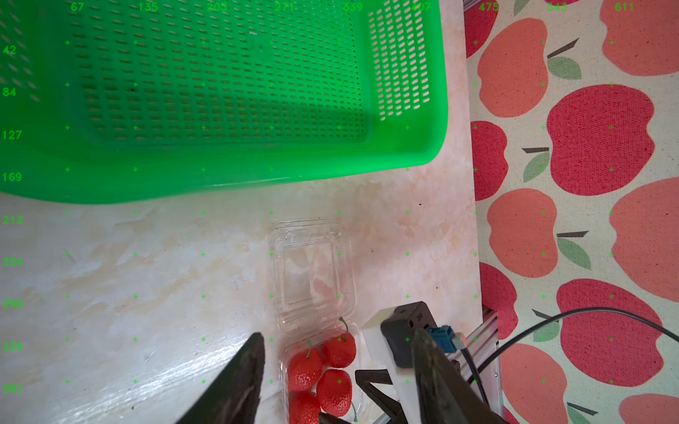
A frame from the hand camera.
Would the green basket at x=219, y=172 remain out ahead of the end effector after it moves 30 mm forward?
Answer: Yes.
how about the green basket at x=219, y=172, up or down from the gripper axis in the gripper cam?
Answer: Shift up, then it points at the green basket at x=219, y=172.
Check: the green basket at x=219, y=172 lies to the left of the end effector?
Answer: Yes.
